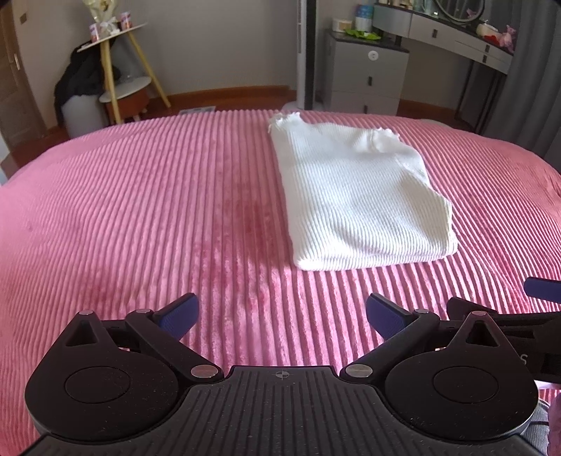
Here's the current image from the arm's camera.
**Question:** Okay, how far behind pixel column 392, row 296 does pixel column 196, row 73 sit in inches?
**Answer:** 48.4

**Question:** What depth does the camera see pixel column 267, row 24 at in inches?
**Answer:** 49.2

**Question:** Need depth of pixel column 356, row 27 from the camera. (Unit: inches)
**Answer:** 44.9

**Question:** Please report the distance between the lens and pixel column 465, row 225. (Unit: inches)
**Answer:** 12.6

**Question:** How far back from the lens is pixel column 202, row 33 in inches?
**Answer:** 49.8

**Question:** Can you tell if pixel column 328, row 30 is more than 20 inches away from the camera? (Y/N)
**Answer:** Y

